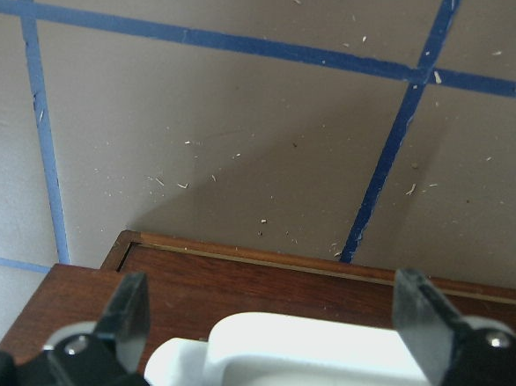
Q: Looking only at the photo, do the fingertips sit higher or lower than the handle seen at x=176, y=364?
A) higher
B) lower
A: A)
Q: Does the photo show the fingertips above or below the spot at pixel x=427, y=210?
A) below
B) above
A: A)
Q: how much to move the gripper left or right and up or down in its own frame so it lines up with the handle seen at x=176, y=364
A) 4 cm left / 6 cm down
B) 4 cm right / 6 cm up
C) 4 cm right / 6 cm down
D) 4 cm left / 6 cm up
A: A)
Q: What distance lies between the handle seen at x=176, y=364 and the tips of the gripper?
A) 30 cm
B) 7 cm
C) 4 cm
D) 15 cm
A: B)
